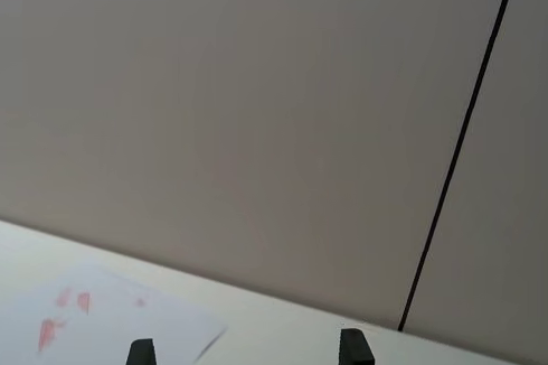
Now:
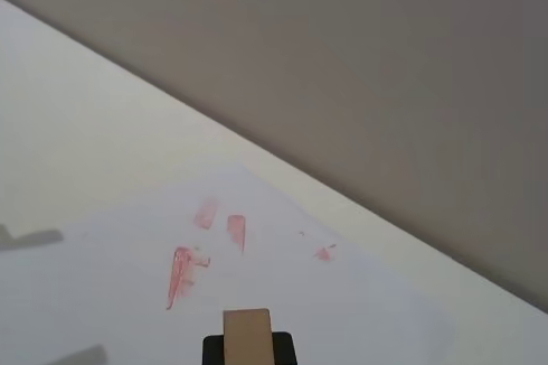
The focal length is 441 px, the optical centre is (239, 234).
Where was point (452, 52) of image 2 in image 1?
[184, 169]
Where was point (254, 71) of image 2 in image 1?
[85, 203]
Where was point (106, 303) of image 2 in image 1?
out of view
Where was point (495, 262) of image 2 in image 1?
[258, 280]
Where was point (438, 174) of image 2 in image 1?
[206, 237]
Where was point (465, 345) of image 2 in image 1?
[233, 330]
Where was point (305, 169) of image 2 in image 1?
[135, 256]
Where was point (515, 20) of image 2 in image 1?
[204, 148]
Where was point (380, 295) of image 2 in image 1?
[179, 316]
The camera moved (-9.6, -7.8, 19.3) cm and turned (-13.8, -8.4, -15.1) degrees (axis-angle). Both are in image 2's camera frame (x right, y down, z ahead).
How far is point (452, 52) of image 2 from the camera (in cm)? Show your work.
Same point in image 1: (184, 169)
Lens distortion: small
Without the rotation = (184, 169) rotated by (13.8, 8.4, 15.1) degrees = (282, 51)
Parallax in x = 282 - 452 = -170 px
Pixels from centre = 282 - 239 = 43 px
Depth = (focal length * move right - pixels from centre * move ahead) / parallax = (441 * (-9.6) - 43 * 19.3) / (-170) = (-4233.6 - 829.9) / (-170) = -5063.5 / (-170) = 29.8 cm
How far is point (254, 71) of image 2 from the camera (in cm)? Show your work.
Same point in image 1: (85, 203)
Lens distortion: small
Without the rotation = (85, 203) rotated by (13.8, 8.4, 15.1) degrees = (175, 64)
Parallax in x = 175 - 254 = -79 px
Pixels from centre = 175 - 239 = -64 px
Depth = (focal length * move right - pixels from centre * move ahead) / parallax = (441 * (-9.6) - (-64) * 19.3) / (-79) = (-4233.6 - (-1235.2)) / (-79) = -2998.4 / (-79) = 38.0 cm
